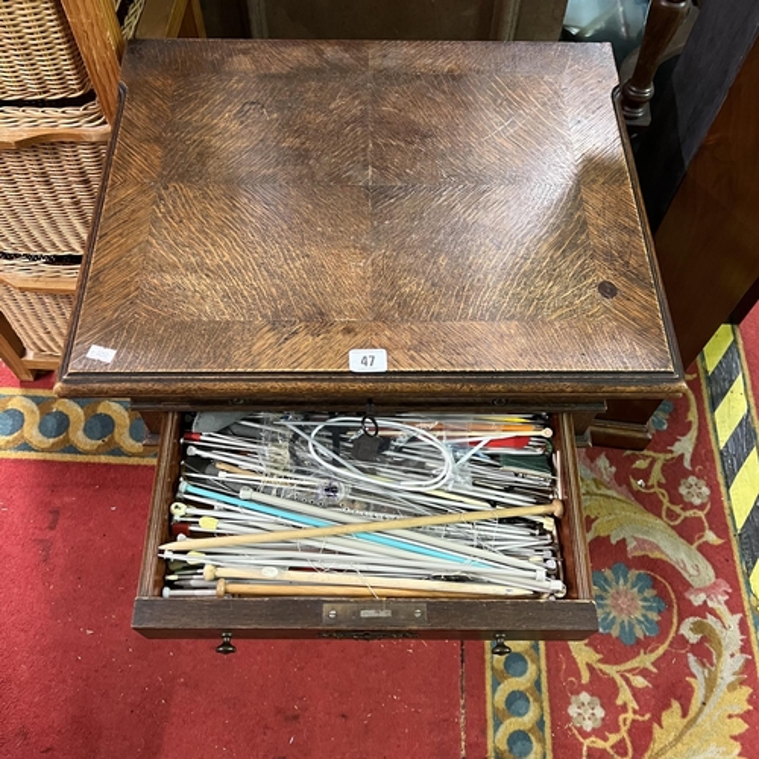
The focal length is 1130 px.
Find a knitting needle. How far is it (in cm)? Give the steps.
Location: (363, 529)
Endpoints: (160, 547), (560, 507)
Size in the image = sqrt((560 - 160)**2 + (547 - 507)**2) = 402 px
Real size ~ 34.7 cm
Distance from the camera = focal length * real size / size in the image = 1130 * 34.7 / 402 = 97.5 cm
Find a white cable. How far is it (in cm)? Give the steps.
Location: (378, 480)
Endpoints: (308, 447), (453, 468)
Size in the image = sqrt((453 - 308)**2 + (468 - 447)**2) = 147 px
Real size ~ 12.6 cm
Distance from the camera = focal length * real size / size in the image = 1130 * 12.6 / 147 = 96.9 cm
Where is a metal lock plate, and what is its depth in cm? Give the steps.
Location: (375, 614)
Endpoints: (322, 614), (425, 614)
Size in the image = 425 - 322 = 103 px
Real size ~ 8.3 cm
Distance from the camera = focal length * real size / size in the image = 1130 * 8.3 / 103 = 91.1 cm
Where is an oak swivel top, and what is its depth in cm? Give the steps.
Location: (368, 226)
Endpoints: (99, 226), (645, 231)
Size in the image = sqrt((645 - 99)**2 + (231 - 226)**2) = 546 px
Real size ~ 46.1 cm
Distance from the camera = focal length * real size / size in the image = 1130 * 46.1 / 546 = 95.4 cm
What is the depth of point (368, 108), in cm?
101.6
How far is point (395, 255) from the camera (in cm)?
93.8
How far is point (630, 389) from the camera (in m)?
0.890
